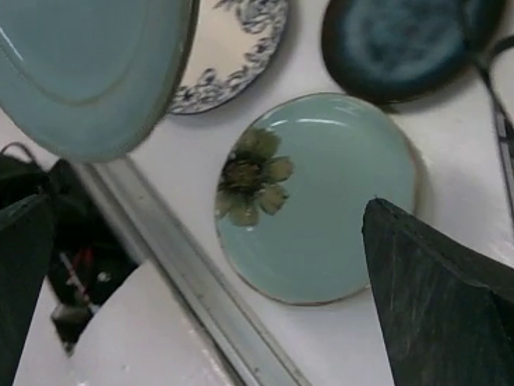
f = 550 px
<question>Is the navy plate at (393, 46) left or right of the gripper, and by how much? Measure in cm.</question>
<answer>right 16.1 centimeters</answer>
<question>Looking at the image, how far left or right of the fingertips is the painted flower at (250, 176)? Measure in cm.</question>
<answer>right 2.8 centimeters</answer>
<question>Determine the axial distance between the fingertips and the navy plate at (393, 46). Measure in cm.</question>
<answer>32.1 centimeters</answer>
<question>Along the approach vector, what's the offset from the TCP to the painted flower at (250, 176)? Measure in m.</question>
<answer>0.246 meters</answer>
